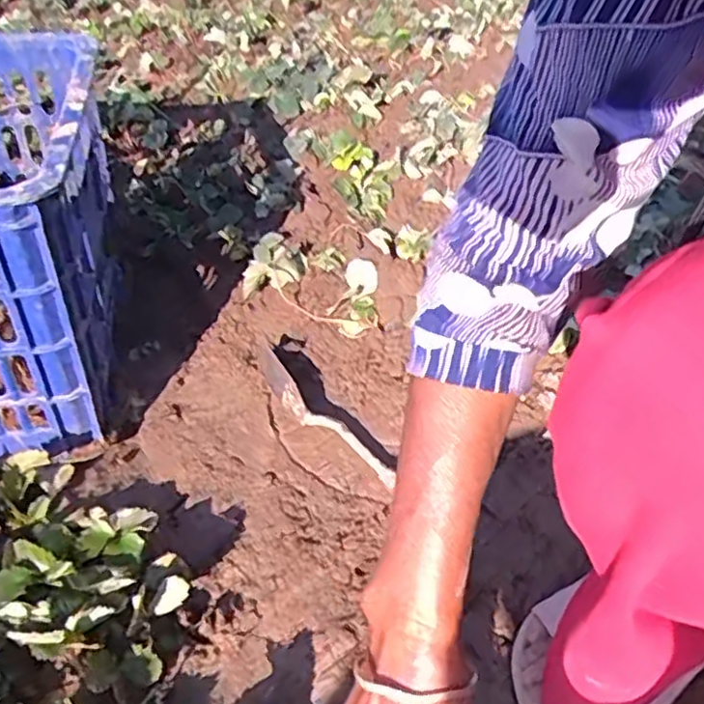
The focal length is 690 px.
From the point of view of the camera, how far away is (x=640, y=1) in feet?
0.78

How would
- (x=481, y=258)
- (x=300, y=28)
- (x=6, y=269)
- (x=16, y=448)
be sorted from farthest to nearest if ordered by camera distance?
(x=300, y=28)
(x=16, y=448)
(x=6, y=269)
(x=481, y=258)

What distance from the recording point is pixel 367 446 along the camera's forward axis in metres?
0.63

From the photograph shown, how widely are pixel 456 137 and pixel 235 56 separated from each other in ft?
1.48

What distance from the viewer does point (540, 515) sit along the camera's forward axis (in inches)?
23.27

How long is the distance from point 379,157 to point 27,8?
2.751ft

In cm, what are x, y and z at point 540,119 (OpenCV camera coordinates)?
(8.0, -9.9, 29.0)

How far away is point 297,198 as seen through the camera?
888mm

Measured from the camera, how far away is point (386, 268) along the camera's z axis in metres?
0.78

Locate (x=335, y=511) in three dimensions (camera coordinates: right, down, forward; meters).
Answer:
(-0.014, 0.139, 0.600)

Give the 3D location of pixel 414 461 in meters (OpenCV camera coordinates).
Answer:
(0.034, 0.060, 0.375)

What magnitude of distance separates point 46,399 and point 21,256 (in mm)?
138

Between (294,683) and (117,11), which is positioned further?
(117,11)

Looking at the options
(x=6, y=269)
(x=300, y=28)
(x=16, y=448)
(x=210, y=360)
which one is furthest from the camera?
(x=300, y=28)

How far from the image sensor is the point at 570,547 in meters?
0.57

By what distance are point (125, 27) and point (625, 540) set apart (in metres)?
1.35

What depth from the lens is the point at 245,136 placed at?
988 millimetres

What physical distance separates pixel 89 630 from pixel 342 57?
1030mm

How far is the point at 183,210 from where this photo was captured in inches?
34.22

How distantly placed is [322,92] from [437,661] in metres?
0.92

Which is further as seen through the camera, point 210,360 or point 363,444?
point 210,360

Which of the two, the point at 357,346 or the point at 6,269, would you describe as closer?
the point at 6,269

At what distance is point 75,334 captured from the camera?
54.9 centimetres
